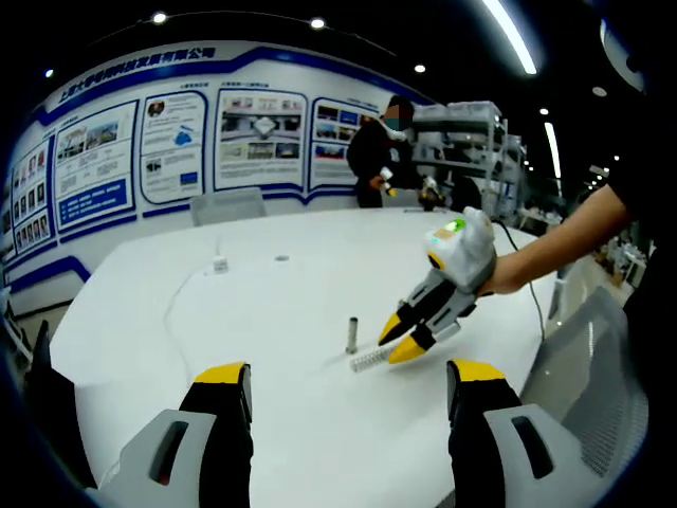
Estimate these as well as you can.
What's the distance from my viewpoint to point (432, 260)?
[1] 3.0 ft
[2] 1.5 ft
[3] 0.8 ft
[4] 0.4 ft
3
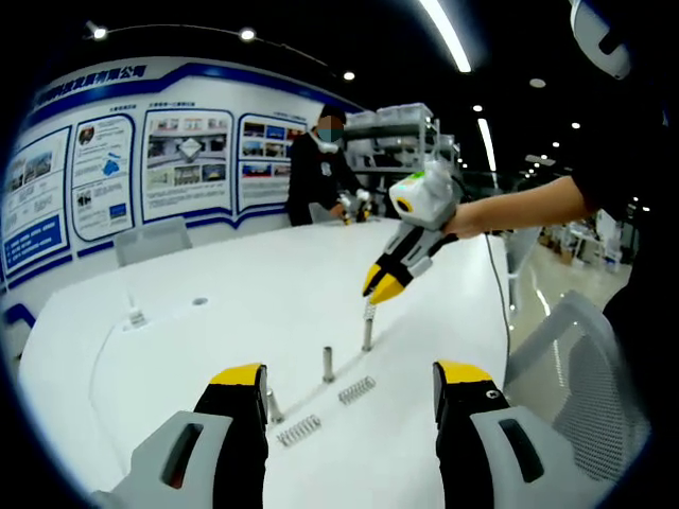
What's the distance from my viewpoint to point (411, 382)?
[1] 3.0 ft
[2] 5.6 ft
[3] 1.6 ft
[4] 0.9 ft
4
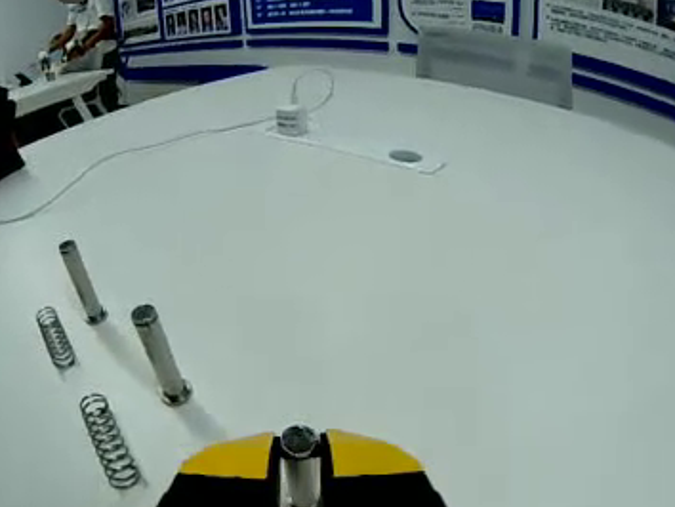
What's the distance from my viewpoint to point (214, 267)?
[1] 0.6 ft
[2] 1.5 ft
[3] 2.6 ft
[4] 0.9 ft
4
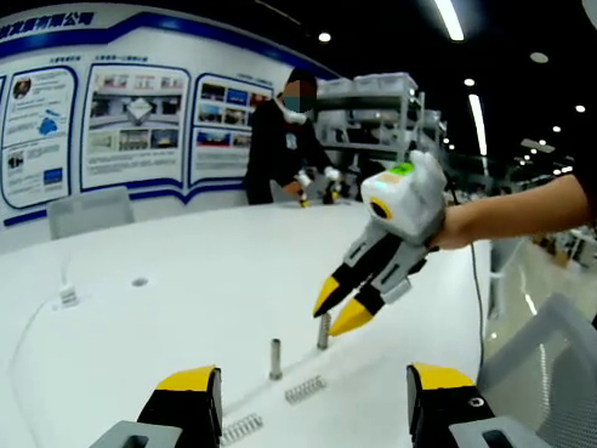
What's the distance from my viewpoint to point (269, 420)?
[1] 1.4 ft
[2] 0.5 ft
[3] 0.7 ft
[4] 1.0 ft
3
